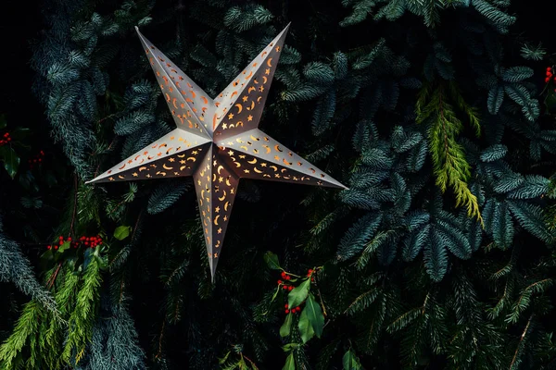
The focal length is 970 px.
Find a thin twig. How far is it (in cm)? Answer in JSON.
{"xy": [74, 206], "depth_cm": 192.3}
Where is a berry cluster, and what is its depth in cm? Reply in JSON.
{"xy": [78, 242], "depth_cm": 188.2}
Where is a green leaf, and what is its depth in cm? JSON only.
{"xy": [314, 314], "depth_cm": 171.4}
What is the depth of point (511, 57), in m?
1.746
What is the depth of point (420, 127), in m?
1.726
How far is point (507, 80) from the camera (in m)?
1.678
